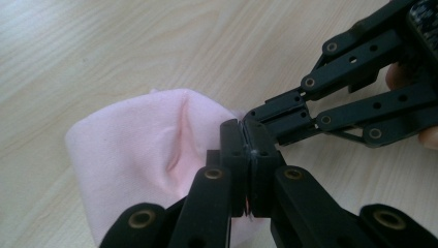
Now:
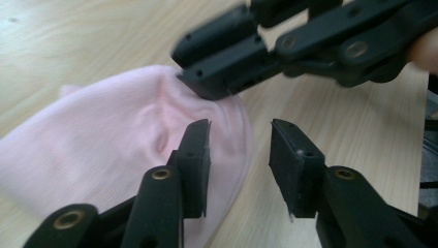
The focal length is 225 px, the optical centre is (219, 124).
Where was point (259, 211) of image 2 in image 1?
hidden
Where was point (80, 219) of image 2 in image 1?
on the gripper
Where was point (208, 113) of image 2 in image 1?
hidden
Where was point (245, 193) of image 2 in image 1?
hidden
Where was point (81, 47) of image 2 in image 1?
[142, 83]
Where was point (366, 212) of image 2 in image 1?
on the gripper
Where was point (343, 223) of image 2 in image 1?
on the gripper
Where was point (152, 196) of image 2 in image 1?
on the gripper
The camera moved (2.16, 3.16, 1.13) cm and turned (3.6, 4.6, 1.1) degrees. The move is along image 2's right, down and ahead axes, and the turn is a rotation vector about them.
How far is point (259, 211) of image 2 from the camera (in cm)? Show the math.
Match in image 1: hidden, so can't triangulate
Estimated depth ~ 12.5 cm
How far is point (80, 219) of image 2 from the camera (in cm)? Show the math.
Match in image 1: it moves with the camera, so can't triangulate
Estimated depth ~ 5.2 cm
